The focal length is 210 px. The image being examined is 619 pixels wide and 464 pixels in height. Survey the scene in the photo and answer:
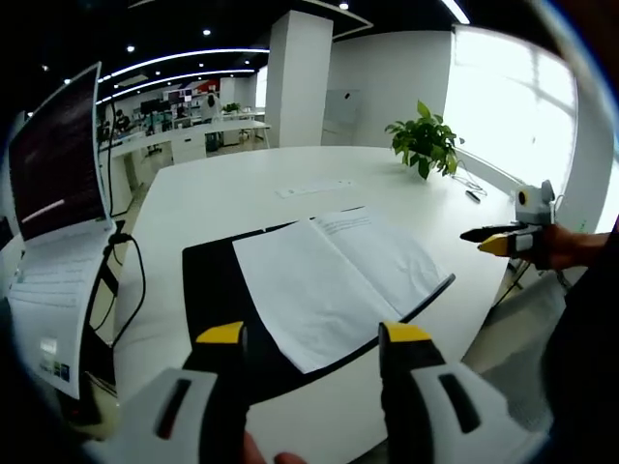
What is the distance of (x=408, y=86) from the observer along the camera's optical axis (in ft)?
6.458

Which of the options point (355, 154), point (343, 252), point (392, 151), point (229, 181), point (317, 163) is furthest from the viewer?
point (392, 151)

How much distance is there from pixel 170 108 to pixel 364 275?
228.05 inches

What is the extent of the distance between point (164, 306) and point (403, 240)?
502mm

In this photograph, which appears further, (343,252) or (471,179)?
(471,179)

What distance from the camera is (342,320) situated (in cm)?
27.2

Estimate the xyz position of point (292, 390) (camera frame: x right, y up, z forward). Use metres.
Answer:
(-0.023, -0.188, 0.188)

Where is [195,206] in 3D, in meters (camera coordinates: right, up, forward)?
(-0.328, 0.073, 0.508)

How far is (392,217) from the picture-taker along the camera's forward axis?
0.537 meters

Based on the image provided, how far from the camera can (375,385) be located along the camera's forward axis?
19.5 centimetres

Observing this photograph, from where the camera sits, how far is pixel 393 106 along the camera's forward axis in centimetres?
229.3

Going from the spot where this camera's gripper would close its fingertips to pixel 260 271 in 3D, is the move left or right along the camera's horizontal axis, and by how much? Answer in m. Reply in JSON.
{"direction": "left", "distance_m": 0.092}

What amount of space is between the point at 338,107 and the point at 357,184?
9.887 feet

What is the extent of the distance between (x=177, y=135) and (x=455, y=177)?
271.1 centimetres

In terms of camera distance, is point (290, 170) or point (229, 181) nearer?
point (229, 181)

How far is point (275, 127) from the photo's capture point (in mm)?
2659

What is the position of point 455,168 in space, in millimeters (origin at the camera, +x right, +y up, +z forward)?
(721, 320, 802)

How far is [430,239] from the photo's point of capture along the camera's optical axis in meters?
0.468

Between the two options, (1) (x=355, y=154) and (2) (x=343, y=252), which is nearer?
(2) (x=343, y=252)

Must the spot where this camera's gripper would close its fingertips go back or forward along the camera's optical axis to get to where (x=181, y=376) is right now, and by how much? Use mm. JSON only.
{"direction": "back", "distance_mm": 69}

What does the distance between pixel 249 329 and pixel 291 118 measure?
2916 millimetres

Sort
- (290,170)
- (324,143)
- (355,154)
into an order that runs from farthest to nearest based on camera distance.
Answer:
(324,143) > (355,154) > (290,170)

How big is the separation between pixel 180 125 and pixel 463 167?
387.0 centimetres

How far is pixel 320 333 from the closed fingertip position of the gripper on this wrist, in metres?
0.160

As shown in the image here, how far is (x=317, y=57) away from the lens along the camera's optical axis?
2114mm

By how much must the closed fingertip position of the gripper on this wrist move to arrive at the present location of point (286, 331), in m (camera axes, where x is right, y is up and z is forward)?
(-0.038, -0.077, 0.139)

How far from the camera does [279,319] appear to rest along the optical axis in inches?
10.58
